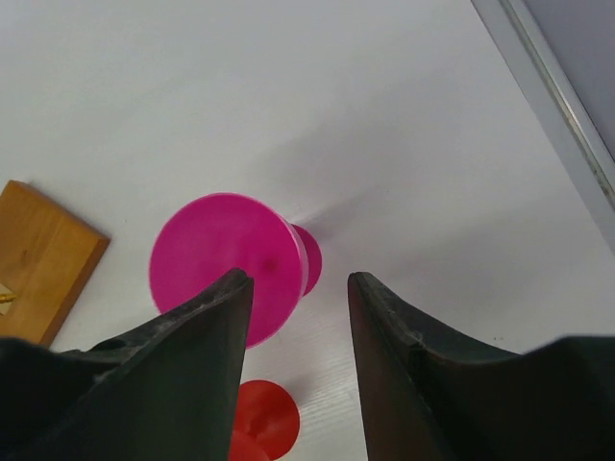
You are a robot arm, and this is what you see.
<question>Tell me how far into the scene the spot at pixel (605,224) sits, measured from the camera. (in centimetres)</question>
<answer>33.2 centimetres.</answer>
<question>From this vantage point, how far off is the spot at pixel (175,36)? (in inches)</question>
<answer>15.3 inches.</answer>
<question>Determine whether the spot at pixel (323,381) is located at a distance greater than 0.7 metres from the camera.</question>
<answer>No.</answer>
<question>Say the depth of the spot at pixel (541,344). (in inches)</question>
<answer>12.9 inches.</answer>
